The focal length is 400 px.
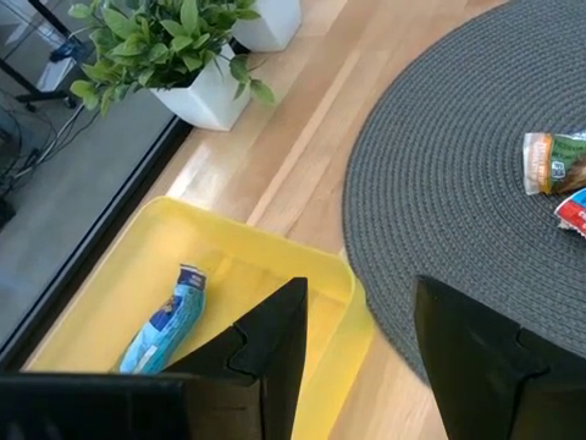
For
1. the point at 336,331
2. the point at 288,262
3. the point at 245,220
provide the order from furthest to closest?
the point at 245,220 → the point at 288,262 → the point at 336,331

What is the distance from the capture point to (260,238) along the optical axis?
249 millimetres

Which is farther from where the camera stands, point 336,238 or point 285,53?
point 285,53

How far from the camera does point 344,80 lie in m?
0.38

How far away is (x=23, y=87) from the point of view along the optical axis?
9.294 feet

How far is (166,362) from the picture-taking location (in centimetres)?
29.1

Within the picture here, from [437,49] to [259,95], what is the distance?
167 millimetres

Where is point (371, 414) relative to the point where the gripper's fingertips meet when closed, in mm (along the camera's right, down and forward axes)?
(29, 89, 109)

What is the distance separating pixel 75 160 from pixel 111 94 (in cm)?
239.6

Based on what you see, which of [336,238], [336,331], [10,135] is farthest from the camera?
[10,135]

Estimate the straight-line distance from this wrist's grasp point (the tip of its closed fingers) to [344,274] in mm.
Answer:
113

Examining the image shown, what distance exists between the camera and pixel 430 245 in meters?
0.26

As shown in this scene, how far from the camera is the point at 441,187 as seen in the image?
0.27 metres

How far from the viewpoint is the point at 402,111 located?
1.069 ft

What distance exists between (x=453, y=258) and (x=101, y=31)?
12.68 inches

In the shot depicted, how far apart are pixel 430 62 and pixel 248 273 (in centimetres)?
23.8

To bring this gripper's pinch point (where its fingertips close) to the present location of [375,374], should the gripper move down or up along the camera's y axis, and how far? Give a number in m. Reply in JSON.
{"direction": "down", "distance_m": 0.071}

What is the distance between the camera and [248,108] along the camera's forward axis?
42.5 centimetres

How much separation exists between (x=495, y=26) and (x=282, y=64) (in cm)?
21.5

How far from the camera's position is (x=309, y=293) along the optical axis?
0.28 metres

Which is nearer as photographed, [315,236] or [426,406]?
[426,406]

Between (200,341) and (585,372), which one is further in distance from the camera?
(200,341)

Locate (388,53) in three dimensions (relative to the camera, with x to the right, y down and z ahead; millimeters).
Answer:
(92, -159, 372)

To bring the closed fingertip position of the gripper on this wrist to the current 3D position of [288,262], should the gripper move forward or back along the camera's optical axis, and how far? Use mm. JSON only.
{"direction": "forward", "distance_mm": 151}

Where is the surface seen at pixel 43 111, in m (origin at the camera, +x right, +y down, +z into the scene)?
(-1.838, -0.797, 2.987)

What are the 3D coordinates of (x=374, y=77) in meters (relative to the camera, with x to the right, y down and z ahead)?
(0.076, -0.132, 0.363)

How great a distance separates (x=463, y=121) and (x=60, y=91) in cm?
308.6
